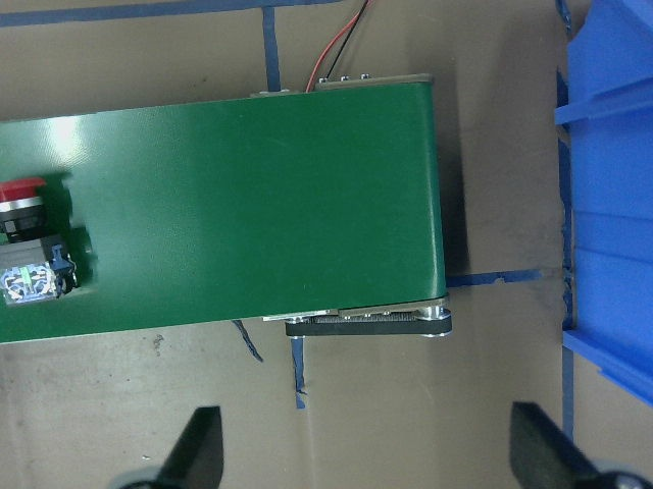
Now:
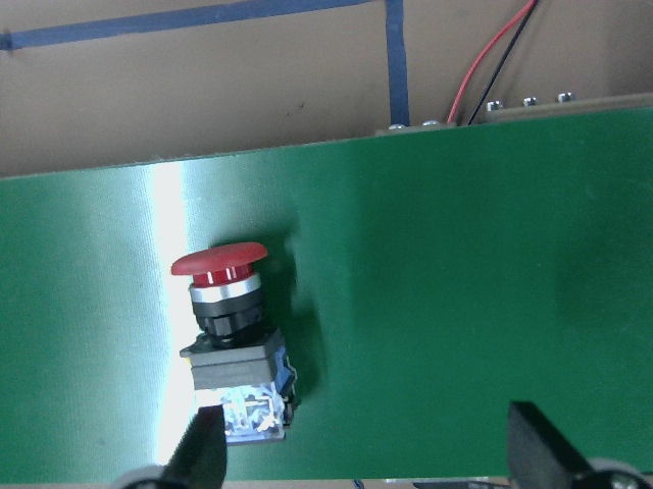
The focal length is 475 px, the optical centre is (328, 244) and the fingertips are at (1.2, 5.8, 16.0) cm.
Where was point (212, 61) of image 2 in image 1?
[136, 45]
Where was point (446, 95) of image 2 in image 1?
[305, 74]
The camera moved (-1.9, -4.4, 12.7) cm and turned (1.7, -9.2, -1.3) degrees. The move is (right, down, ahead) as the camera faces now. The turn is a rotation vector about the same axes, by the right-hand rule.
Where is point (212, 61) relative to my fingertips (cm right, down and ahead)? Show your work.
Same point in image 1: (136, 45)
Lens distortion: small, but the parallax is too slight for a reliable depth
Estimated depth ≈ 27.8 cm
Right of the camera = (x - centre x) * depth / focal length = (212 - 328) * 27.8 / 475 = -6.8 cm
Down from the camera = (y - centre y) * depth / focal length = (61 - 244) * 27.8 / 475 = -10.7 cm
Offset = (right, down, depth) - fingertips = (-6.8, -10.7, 27.8) - (1.2, 5.8, 16.0) = (-8.0, -16.5, 11.8) cm
Would closing now pinch that exact spot? no
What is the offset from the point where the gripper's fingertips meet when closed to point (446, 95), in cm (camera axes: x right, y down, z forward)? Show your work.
Same point in image 1: (305, 74)
Lens distortion: small
Corrected for the turn = (305, 74) rotated by (-1.7, 9.2, 1.3) degrees = (385, 89)
Disparity in x = 385 - 446 = -61 px
Pixels from centre = 385 - 328 = 57 px
Depth = (focal length * move right - pixels from centre * move ahead) / disparity = (475 * (-1.9) - 57 * 12.7) / (-61) = (-902.5 - 723.9) / (-61) = -1626.4 / (-61) = 26.7 cm
Right of the camera = (x - centre x) * depth / focal length = (446 - 328) * 26.7 / 475 = 6.6 cm
Down from the camera = (y - centre y) * depth / focal length = (95 - 244) * 26.7 / 475 = -8.4 cm
Offset = (right, down, depth) - fingertips = (6.6, -8.4, 26.7) - (1.2, 5.8, 16.0) = (5.4, -14.2, 10.7) cm
Would closing now pinch that exact spot? no
